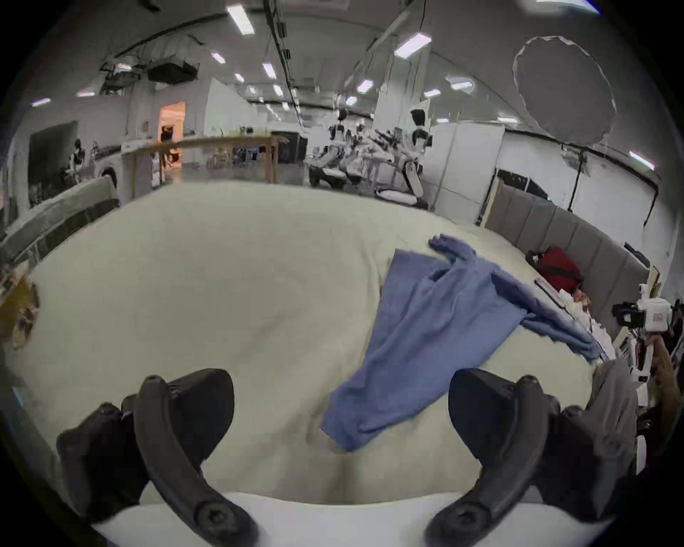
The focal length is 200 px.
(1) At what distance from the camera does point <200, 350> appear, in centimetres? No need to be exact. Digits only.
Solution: 16
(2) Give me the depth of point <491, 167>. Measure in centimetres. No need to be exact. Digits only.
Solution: 201
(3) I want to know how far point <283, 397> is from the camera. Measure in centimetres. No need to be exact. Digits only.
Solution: 15
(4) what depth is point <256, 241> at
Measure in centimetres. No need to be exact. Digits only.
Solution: 37
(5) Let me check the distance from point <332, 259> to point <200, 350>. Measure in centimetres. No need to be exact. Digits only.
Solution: 26
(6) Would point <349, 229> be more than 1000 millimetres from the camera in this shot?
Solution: No.
